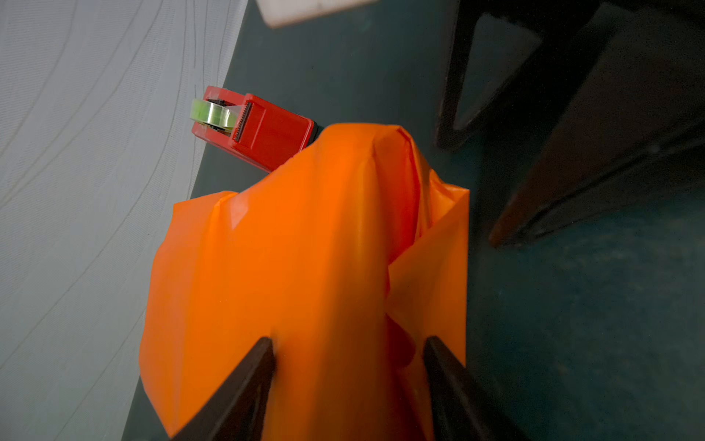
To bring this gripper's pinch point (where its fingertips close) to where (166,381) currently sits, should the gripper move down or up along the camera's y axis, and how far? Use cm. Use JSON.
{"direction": "down", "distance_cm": 4.6}

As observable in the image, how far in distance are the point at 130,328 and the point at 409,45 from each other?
1.789 ft

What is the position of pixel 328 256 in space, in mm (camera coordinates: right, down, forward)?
(-7, 13, 80)

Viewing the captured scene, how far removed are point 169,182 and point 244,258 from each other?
0.42 m

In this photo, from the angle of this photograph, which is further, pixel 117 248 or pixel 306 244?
pixel 117 248

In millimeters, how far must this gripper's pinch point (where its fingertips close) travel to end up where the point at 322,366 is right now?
24

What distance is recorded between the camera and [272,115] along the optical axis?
0.20 m

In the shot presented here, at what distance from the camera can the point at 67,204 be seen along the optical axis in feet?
1.16

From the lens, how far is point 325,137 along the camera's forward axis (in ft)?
0.33

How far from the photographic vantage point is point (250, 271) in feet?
0.38

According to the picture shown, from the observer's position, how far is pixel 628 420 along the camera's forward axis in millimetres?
85

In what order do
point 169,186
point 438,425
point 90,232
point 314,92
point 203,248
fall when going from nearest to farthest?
point 438,425, point 203,248, point 314,92, point 90,232, point 169,186

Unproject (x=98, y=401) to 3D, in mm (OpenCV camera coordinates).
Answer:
(-384, 269, 376)

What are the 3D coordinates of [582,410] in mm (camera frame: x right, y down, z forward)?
(88, 69, 92)

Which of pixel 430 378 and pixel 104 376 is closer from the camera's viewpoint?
pixel 430 378

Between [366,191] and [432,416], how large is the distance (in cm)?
7.8

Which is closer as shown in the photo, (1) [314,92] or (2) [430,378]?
(2) [430,378]

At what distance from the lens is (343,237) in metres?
0.08

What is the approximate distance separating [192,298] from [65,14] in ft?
1.57

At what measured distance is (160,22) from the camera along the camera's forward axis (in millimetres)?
423

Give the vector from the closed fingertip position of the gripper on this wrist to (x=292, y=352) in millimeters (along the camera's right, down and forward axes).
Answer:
(-18, -8, -13)

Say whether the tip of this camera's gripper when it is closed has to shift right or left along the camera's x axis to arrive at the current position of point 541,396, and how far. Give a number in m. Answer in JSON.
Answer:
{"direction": "right", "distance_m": 0.079}

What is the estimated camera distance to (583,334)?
0.10 m

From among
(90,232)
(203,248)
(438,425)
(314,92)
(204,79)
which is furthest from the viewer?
(204,79)

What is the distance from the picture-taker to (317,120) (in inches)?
9.54

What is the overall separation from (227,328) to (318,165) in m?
0.09

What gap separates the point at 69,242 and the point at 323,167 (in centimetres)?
47.6
